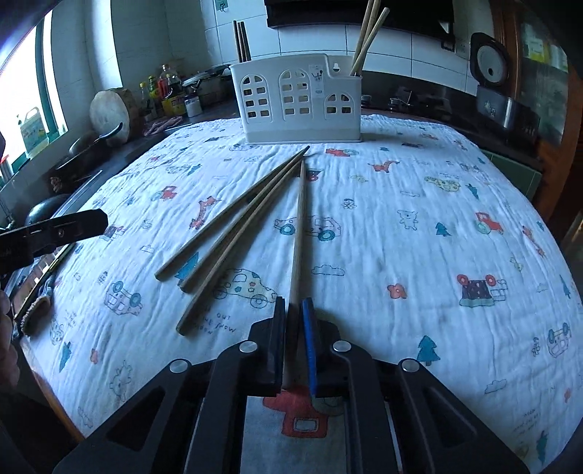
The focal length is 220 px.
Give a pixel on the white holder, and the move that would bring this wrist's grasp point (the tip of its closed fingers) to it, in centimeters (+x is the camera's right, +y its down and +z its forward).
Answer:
(297, 106), offset (0.9, -24.2, 15.0)

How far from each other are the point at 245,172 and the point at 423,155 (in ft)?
0.85

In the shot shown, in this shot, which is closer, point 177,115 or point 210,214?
point 210,214

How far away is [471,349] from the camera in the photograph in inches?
3.62

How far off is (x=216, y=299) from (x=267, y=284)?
0.04 metres

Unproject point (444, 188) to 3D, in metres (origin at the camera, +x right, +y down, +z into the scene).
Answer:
(0.176, -0.068, 0.207)

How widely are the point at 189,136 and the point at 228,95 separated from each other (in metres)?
0.75

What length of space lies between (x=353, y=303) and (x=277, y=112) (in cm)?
29.2

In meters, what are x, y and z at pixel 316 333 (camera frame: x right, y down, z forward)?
(0.011, 0.036, 0.090)

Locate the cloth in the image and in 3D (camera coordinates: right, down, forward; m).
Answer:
(401, 226), at (0.091, -0.018, 0.169)

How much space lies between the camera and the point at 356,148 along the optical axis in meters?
0.29

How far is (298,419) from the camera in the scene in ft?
0.28

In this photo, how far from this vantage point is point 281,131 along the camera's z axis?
314 millimetres

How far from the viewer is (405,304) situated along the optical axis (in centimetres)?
12.3

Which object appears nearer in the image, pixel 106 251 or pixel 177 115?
pixel 106 251

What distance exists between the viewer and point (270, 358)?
76 millimetres

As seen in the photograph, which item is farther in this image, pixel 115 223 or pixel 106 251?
pixel 115 223

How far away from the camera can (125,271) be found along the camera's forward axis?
16.6 centimetres

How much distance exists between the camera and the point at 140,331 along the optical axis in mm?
124
